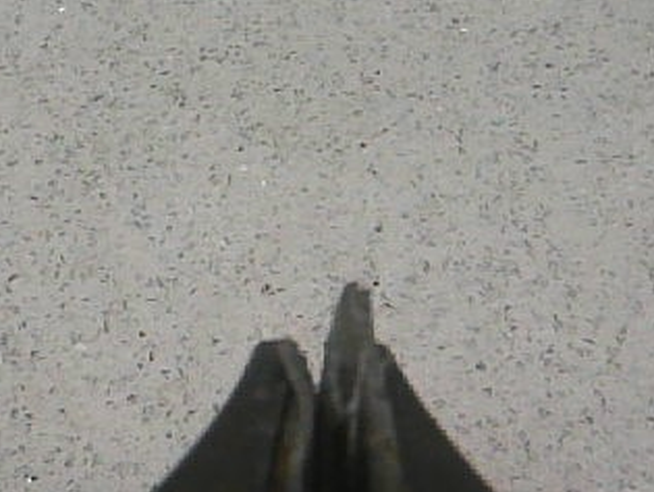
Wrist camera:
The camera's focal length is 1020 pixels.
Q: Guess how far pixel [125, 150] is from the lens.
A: Close to 34.0 centimetres.
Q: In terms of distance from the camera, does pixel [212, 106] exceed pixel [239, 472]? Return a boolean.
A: True
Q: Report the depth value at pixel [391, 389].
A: I'd say 10.9 centimetres.
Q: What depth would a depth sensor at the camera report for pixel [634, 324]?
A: Its depth is about 30.4 centimetres.
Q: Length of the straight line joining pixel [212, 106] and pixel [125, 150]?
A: Roughly 3.3 centimetres in a straight line.
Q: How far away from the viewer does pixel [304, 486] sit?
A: Approximately 10.4 centimetres.
